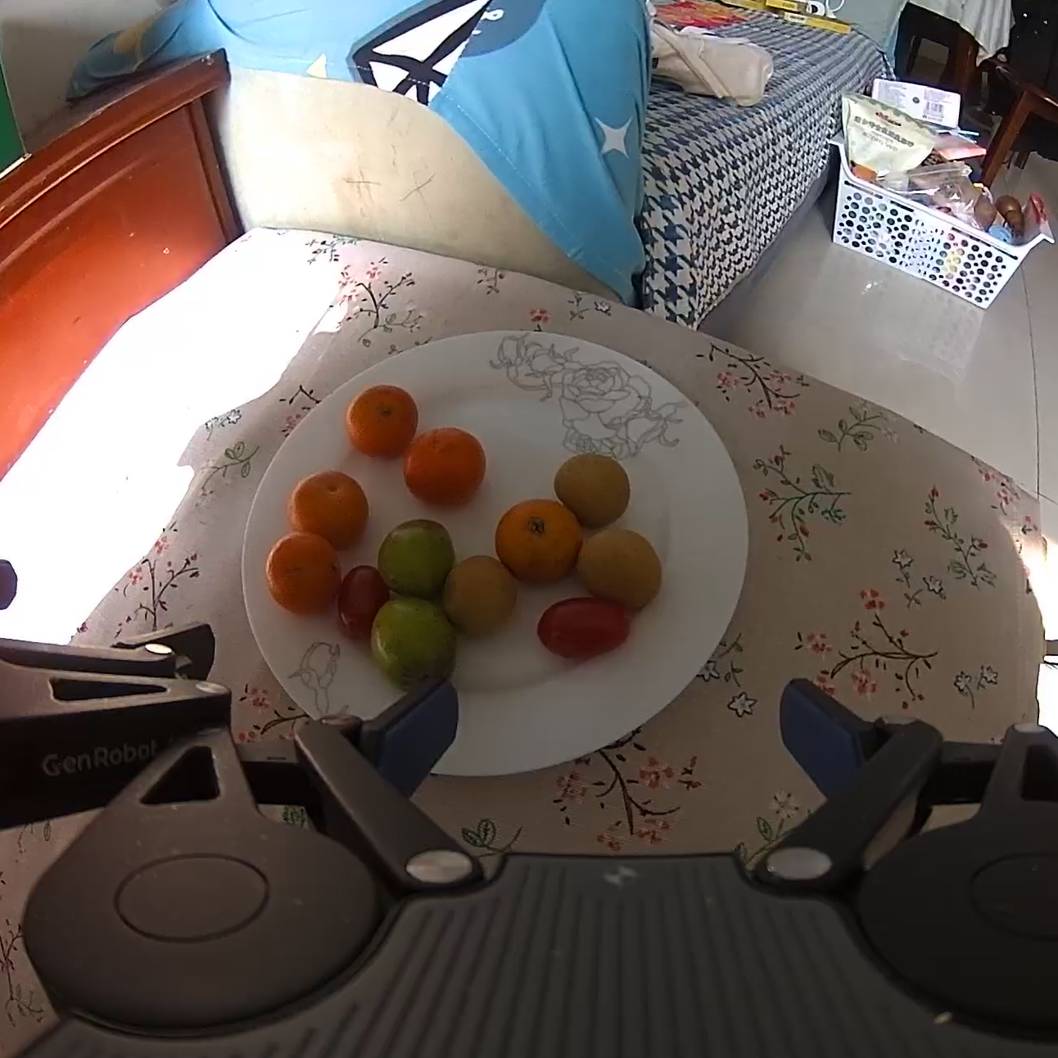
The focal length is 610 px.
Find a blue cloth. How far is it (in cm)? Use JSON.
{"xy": [542, 80], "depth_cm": 22.5}
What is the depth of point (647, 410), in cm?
26.5
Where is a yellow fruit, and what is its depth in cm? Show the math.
Pixel: (619, 567)
Edge pixels: (580, 553), (660, 579)
Size in the image = √((660 - 580)² + (579 - 553)²) = 84 px
Actual size ≈ 2.9 cm
Depth = focal length × actual size / size in the image = 610 × 2.9 / 84 = 21.1 cm
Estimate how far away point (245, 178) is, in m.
0.336
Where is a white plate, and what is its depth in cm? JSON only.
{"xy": [537, 398], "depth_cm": 27.3}
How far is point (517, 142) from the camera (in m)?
0.255
